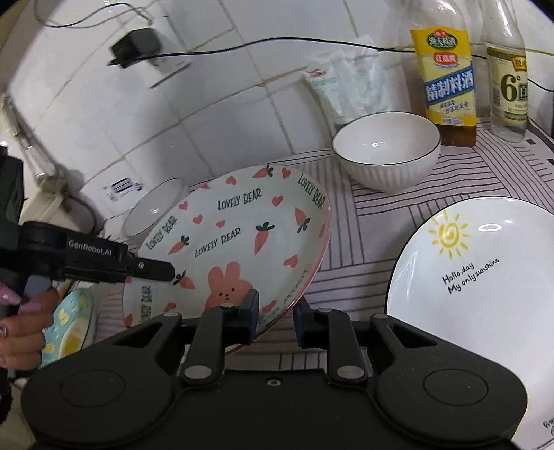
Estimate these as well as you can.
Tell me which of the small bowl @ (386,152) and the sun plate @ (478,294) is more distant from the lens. small bowl
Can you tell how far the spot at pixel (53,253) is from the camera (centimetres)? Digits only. 11.7
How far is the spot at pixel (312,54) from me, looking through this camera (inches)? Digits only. 11.0
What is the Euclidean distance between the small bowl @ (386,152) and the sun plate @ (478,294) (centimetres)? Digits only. 19.2
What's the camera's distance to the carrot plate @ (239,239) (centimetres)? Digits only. 21.1
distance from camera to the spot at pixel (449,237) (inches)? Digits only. 6.8
